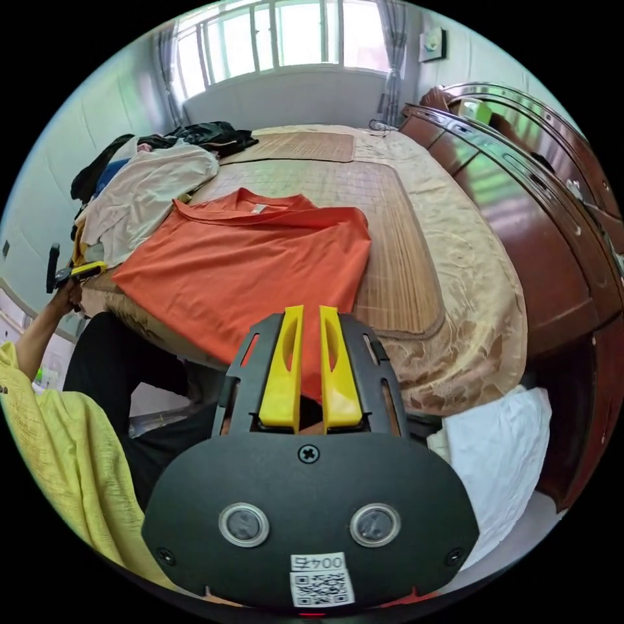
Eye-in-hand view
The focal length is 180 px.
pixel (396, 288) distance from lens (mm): 324
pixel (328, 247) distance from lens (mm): 358
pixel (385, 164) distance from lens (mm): 602
